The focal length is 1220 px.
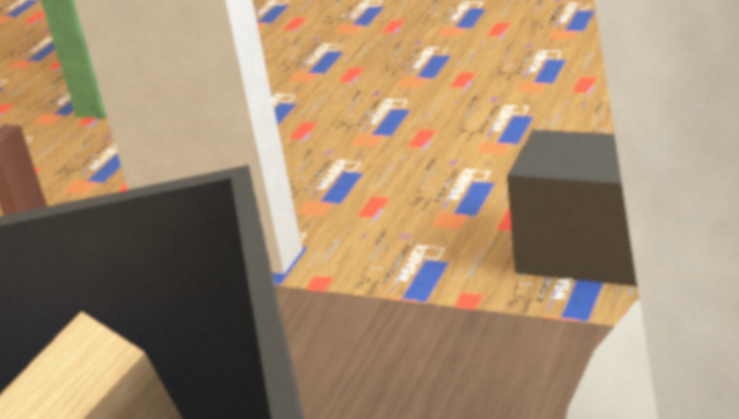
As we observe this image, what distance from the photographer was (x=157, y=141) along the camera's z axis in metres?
2.481

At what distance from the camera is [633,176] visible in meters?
0.352

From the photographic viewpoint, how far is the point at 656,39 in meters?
0.310

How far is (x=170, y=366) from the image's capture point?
674mm

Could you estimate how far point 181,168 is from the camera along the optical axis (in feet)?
8.188

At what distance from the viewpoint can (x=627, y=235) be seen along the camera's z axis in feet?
7.498

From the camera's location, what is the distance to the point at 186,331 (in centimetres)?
66.5
